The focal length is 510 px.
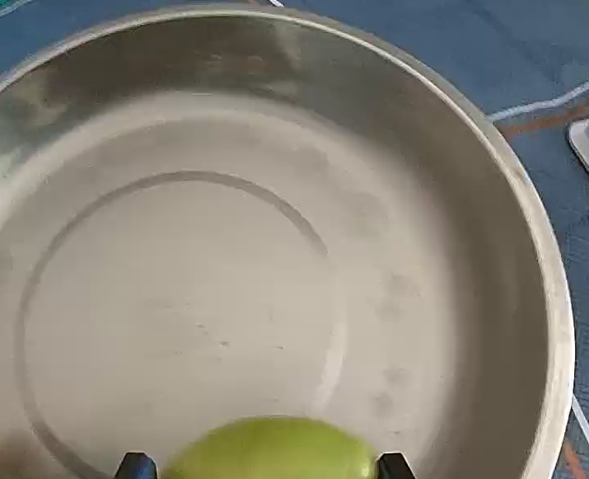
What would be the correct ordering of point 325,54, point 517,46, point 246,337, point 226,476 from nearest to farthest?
point 226,476
point 246,337
point 325,54
point 517,46

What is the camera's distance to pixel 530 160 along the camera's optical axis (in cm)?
18.3

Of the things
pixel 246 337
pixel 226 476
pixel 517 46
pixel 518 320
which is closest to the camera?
pixel 226 476

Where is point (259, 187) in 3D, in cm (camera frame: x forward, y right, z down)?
(17.9, -1.2, -1.9)

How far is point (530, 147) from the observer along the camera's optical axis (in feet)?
0.608

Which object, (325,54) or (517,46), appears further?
(517,46)

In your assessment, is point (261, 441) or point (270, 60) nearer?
point (261, 441)

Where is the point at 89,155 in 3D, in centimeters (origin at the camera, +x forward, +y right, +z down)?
(18.7, -8.0, -3.6)

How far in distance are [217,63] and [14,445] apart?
156mm

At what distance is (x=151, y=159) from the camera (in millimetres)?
186

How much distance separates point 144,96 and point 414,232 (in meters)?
0.116

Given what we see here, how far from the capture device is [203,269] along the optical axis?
0.543 ft

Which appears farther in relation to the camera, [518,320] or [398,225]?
[398,225]

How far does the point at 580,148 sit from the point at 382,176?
0.090 metres

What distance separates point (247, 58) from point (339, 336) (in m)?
0.109

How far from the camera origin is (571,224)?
0.171 metres

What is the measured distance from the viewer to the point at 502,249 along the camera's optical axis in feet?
0.460

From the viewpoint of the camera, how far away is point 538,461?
103 mm

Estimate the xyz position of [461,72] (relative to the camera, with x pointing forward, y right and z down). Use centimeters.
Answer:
(20.3, 7.2, -7.4)

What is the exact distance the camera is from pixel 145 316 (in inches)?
6.23

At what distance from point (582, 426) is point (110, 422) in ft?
0.499

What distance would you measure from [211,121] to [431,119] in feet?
0.270

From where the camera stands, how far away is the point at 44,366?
0.151m
